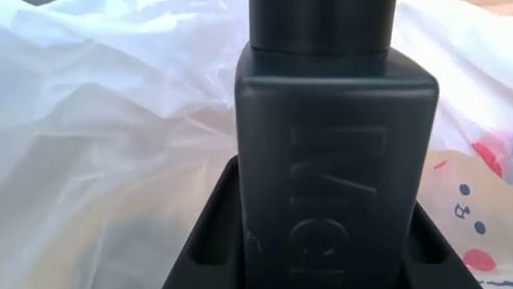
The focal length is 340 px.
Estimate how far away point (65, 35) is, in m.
0.084
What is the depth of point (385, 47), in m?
0.067
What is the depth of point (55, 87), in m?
0.087
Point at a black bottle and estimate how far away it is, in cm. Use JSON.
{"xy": [337, 97], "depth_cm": 5.5}
